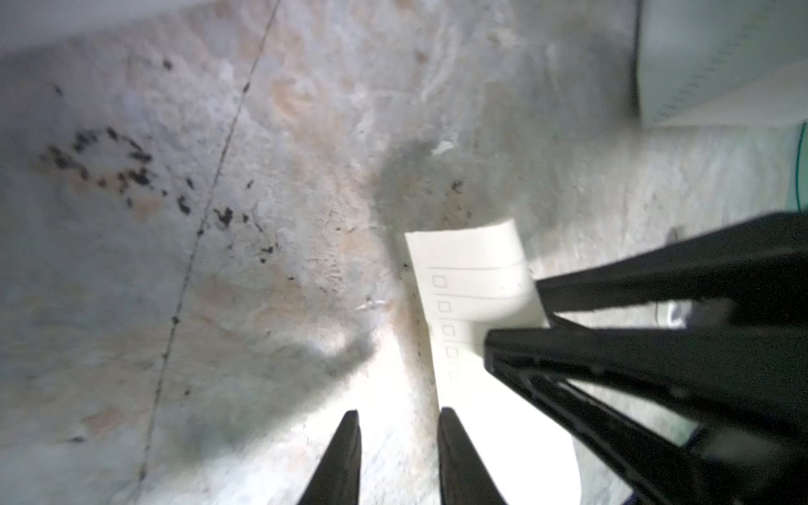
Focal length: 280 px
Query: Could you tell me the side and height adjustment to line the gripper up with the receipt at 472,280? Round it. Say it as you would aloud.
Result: three centimetres to the right, then four centimetres up
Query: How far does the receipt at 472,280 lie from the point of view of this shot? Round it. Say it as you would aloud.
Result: ten centimetres
